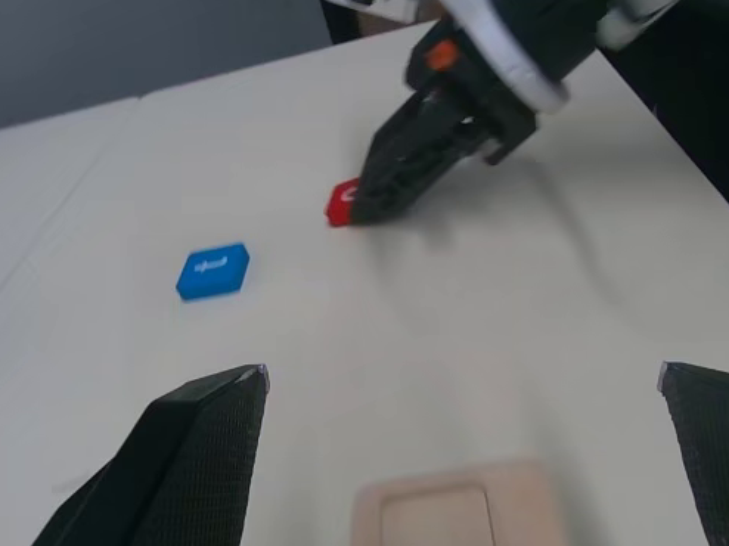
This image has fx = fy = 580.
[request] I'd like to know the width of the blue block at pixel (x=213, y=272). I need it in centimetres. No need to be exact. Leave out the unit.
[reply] 3
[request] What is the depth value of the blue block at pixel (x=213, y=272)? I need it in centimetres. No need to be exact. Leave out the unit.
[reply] 29
